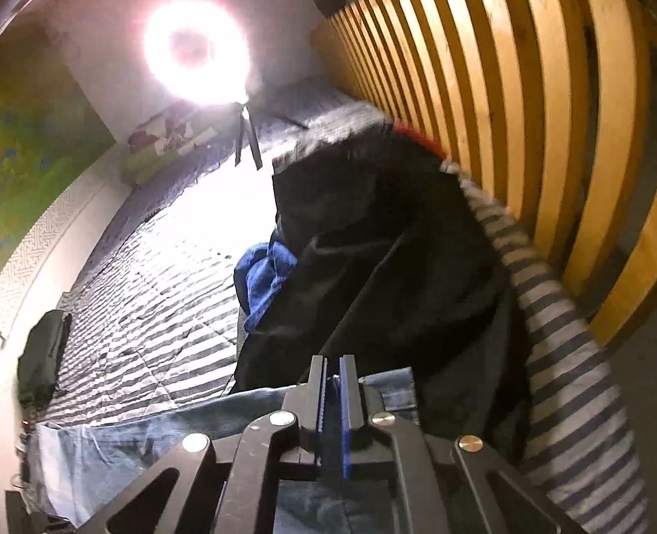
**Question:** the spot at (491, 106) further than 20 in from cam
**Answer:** No.

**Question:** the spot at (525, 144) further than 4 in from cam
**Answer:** Yes.

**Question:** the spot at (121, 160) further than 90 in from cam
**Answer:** No.

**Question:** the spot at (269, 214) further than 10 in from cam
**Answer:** Yes.

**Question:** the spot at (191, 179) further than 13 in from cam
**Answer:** Yes.

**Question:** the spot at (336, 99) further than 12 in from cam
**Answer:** Yes.

